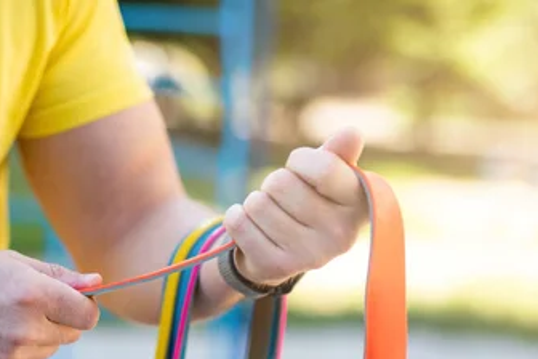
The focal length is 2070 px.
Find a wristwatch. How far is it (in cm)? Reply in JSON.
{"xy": [248, 284], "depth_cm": 132.4}
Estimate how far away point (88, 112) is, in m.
1.428
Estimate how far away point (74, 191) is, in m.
1.461
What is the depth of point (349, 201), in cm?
124.0
